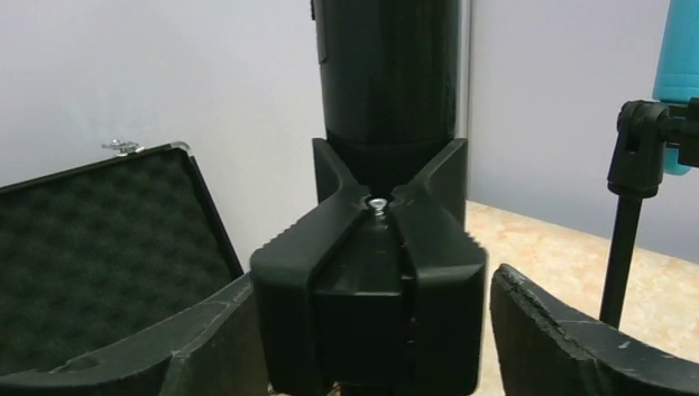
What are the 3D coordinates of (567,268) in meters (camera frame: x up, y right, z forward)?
(-0.098, 0.302, 0.648)

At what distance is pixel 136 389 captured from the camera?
65 mm

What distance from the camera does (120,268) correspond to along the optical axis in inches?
18.19

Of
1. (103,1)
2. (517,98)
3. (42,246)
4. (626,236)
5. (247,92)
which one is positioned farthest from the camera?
(517,98)

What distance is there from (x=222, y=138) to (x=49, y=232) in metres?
0.219

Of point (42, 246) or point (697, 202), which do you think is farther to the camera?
point (697, 202)

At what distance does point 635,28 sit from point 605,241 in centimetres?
31.1

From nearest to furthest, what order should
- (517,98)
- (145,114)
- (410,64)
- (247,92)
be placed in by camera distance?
(410,64), (145,114), (247,92), (517,98)

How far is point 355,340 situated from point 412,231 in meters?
0.024

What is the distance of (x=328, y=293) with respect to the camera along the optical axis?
84 mm

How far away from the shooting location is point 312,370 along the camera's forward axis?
0.088 meters

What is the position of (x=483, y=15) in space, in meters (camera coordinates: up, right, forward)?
(0.316, 0.232, 0.832)

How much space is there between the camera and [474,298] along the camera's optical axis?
82 mm

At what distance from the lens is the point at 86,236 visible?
1.470 feet

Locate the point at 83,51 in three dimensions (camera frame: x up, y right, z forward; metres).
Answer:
(0.136, -0.246, 0.470)

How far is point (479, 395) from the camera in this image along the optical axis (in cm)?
45.3

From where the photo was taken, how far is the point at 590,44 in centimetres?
71.7

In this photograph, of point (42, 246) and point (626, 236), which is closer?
point (626, 236)

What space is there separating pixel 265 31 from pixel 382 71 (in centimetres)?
51.2

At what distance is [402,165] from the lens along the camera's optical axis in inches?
5.29

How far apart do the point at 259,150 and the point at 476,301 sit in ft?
1.873

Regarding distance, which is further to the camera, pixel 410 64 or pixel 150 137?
pixel 150 137

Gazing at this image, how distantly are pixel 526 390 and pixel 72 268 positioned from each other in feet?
1.426
